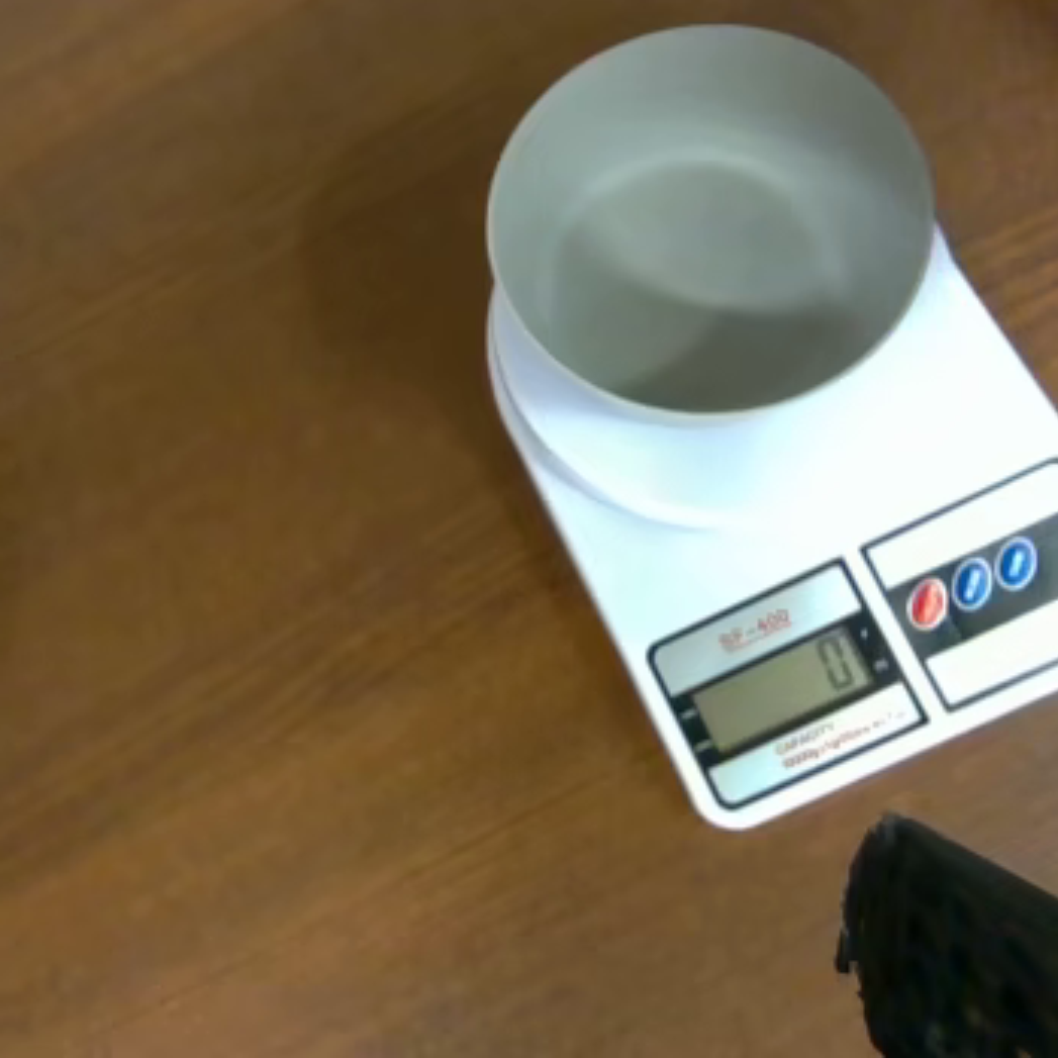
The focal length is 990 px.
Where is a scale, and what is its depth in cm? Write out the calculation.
Pixel: (859, 556)
Endpoints: (589, 583), (1025, 372)
Size in the image = √((1025 − 589)² + (583 − 372)²) = 484 px
Physical size ≈ 15.2 cm
Depth = focal length × physical size ÷ size in the image = 990 × 15.2 ÷ 484 = 31.1 cm
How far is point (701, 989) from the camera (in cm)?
30.4
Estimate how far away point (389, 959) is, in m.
0.324
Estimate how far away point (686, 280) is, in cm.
31.3
